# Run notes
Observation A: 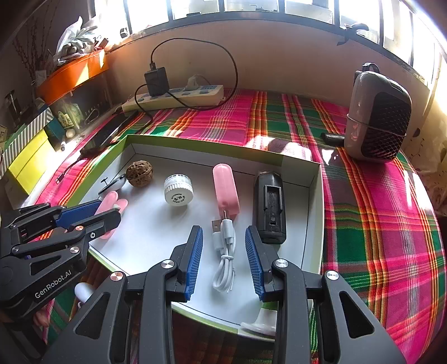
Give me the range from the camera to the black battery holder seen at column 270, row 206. 133 mm
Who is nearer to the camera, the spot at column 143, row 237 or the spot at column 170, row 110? the spot at column 143, row 237
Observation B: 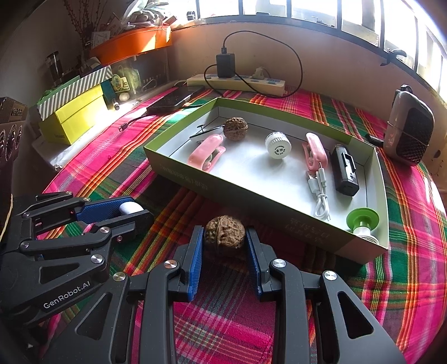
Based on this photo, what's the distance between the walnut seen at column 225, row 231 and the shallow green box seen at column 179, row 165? 72 mm
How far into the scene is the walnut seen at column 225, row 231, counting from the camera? 106 mm
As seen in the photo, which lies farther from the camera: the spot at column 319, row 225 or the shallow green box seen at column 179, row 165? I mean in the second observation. the shallow green box seen at column 179, row 165
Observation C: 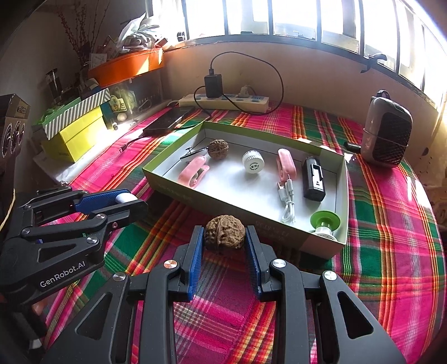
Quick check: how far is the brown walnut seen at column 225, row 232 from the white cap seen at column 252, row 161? 134 mm
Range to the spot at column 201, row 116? 410 mm
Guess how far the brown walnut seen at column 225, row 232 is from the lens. 106 mm
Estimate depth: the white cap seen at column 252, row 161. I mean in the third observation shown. 219 mm
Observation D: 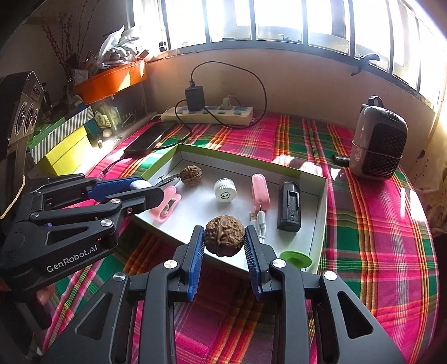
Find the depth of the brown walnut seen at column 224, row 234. 105 mm
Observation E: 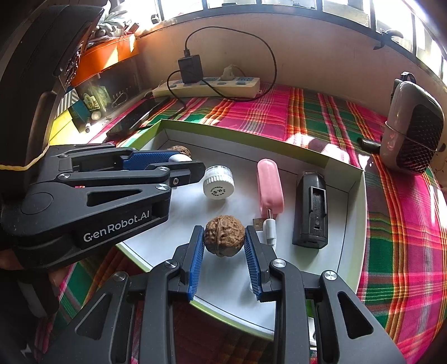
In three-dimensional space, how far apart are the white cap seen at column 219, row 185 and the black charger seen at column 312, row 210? 77 mm
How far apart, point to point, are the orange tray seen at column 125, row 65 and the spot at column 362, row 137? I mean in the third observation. 668 mm
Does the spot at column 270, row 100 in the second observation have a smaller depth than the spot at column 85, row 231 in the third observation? nope
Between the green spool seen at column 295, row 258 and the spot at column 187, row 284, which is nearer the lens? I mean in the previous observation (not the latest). the spot at column 187, row 284
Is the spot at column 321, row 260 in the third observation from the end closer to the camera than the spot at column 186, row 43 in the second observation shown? yep
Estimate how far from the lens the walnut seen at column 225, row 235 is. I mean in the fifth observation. 104 mm
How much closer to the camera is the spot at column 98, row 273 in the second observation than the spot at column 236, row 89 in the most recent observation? 232 mm
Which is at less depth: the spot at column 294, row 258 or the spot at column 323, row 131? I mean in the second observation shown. the spot at column 294, row 258
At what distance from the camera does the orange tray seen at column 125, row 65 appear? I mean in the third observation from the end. 339 mm
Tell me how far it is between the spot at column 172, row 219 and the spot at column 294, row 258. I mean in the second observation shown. 109 mm
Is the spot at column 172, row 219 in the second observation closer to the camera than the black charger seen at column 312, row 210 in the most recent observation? nope
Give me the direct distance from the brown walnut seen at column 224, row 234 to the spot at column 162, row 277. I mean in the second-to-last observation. 48 mm
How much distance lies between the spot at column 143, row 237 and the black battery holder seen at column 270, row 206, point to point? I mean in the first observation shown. 117 mm
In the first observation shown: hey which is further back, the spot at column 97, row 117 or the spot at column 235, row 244 the spot at column 97, row 117
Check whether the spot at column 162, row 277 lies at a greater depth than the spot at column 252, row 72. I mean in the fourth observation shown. nope
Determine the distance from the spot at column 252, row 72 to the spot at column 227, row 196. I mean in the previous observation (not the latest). 386 mm
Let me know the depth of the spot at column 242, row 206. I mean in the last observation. 152 mm
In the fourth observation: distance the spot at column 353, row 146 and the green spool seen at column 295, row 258 227 mm
